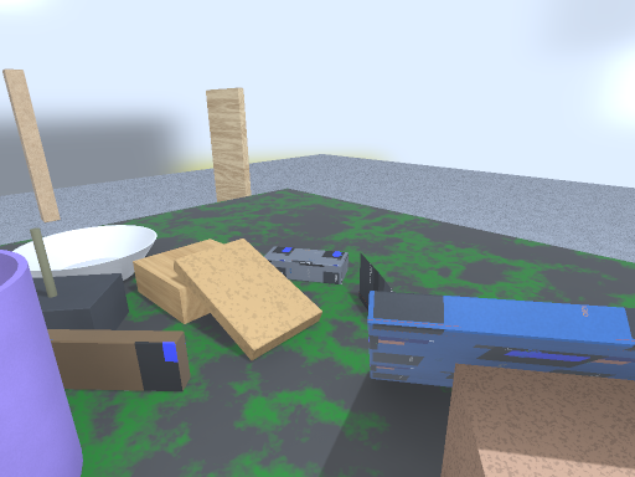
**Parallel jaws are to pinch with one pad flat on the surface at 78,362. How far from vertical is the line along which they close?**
roughly 90 deg

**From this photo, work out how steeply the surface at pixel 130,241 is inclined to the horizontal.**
roughly 52 deg

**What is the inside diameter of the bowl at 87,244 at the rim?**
roughly 122 mm

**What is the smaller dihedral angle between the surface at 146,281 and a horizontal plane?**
roughly 90 deg

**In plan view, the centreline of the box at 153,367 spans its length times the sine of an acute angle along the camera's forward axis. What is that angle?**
roughly 3 deg

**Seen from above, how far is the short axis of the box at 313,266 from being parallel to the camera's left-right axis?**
roughly 75 deg

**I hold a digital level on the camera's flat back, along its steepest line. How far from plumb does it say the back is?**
roughly 19 deg

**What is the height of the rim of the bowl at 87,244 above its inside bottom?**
roughly 30 mm

